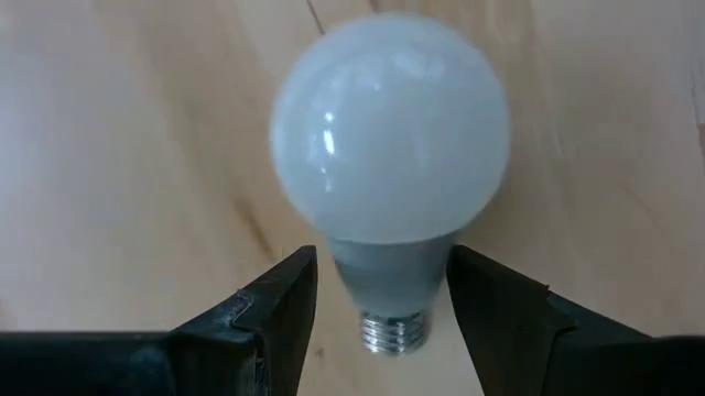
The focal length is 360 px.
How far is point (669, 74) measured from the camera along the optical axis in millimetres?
122

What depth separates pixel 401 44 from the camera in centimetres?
8.4

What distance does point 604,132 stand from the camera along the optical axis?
0.413 ft

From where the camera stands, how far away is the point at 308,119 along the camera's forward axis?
0.087 meters

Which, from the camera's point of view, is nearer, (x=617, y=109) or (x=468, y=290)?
(x=468, y=290)

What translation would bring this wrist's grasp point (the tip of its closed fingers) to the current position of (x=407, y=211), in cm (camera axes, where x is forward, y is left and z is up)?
(-2.5, -0.2, 1.6)

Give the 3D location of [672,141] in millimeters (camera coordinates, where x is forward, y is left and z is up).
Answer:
(127, -114, 21)

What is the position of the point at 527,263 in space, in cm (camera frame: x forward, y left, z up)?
(13.6, -6.6, -2.4)

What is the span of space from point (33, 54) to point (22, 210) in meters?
0.056

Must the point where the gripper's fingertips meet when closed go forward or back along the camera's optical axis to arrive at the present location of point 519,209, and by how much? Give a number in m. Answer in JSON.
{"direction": "forward", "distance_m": 0.022}

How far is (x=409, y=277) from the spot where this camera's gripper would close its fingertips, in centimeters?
1.1

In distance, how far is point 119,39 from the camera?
11.8 centimetres

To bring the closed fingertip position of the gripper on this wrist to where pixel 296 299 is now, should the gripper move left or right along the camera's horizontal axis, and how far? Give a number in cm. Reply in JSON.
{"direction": "left", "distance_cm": 2.3}

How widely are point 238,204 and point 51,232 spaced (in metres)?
0.071

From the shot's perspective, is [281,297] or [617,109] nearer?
[281,297]

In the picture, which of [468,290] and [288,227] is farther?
[288,227]

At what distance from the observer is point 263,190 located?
12.9cm

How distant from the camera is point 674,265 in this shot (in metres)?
0.137

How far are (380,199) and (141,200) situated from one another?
9.5 centimetres

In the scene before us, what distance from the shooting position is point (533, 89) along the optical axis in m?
0.123

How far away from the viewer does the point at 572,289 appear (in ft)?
0.453

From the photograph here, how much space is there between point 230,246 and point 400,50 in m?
0.092

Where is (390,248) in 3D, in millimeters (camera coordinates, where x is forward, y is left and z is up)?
(91, -9, -12)

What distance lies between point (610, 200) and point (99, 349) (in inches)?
6.09

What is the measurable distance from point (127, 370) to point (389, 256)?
0.066 metres
